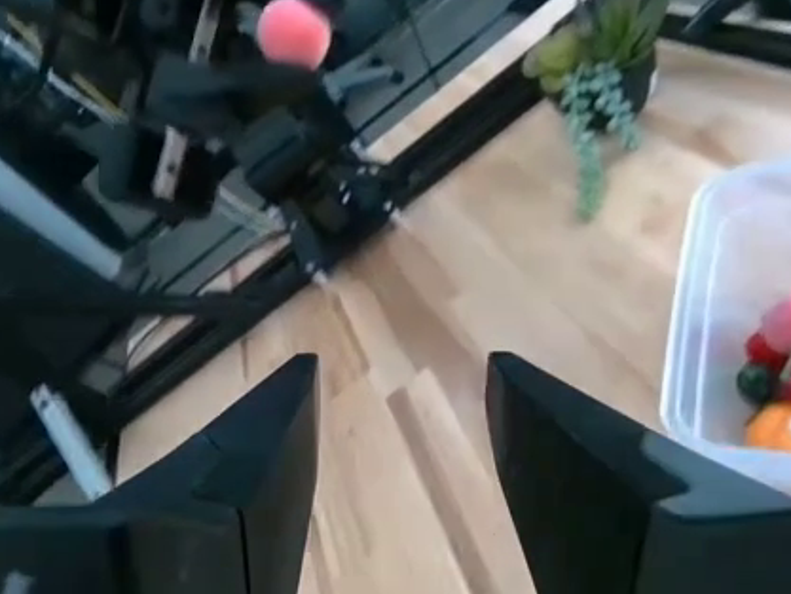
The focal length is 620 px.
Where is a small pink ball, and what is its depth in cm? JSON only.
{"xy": [293, 25], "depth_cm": 29.3}
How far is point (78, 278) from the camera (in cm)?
350.8
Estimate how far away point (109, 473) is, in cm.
69.1
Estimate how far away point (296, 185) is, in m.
0.665
